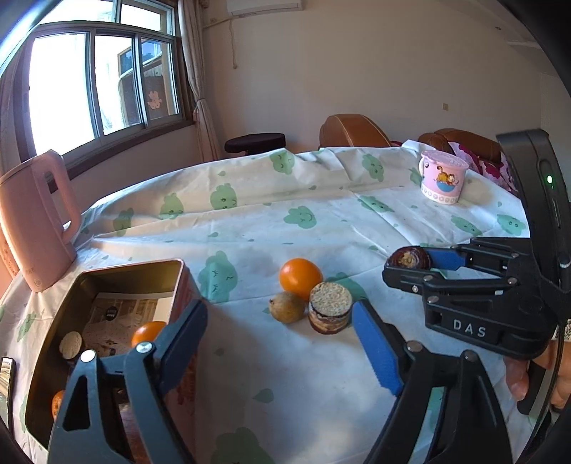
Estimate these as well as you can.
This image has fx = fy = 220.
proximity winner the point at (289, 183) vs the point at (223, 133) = point at (289, 183)
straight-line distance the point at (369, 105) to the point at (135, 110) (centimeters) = 228
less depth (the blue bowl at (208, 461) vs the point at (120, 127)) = No blue bowl in this image
